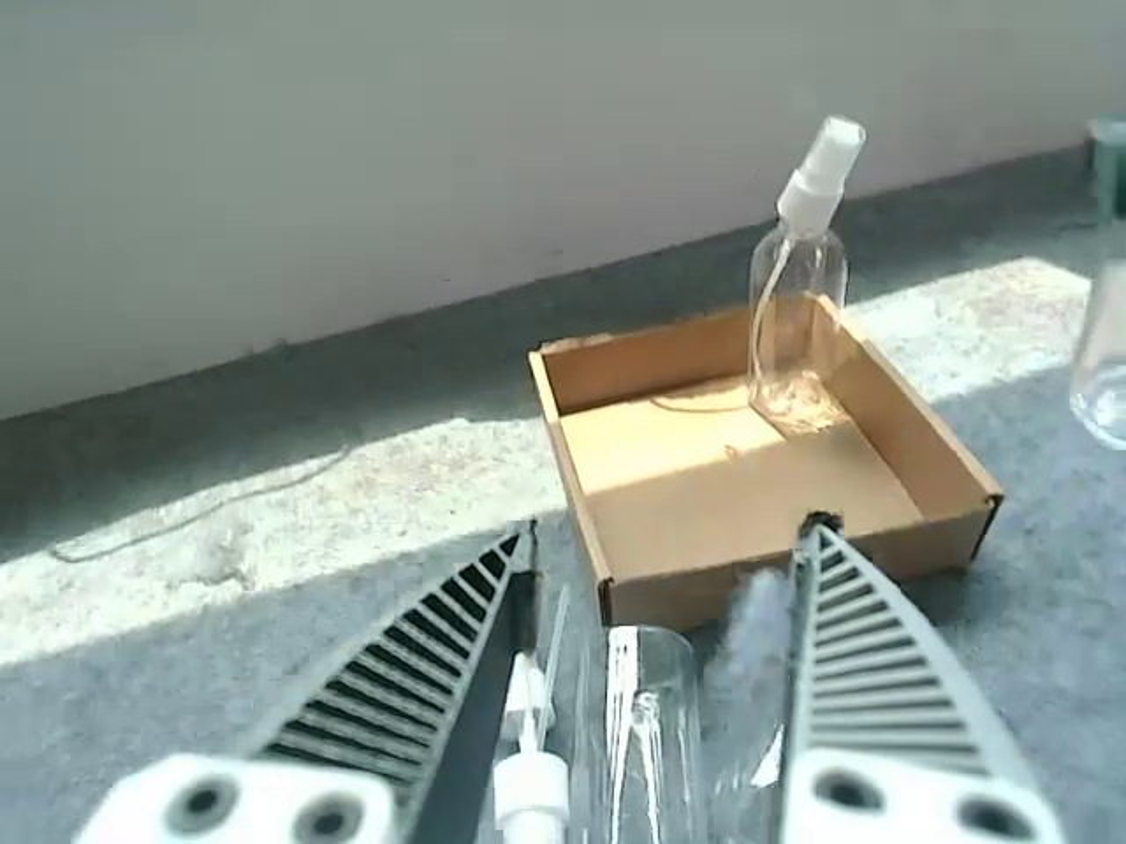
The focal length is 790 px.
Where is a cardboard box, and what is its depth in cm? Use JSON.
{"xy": [690, 493], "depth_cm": 35.8}
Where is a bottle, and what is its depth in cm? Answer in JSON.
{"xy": [799, 264], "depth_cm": 34.3}
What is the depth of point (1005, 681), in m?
0.275
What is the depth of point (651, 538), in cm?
34.0
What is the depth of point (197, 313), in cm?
46.2
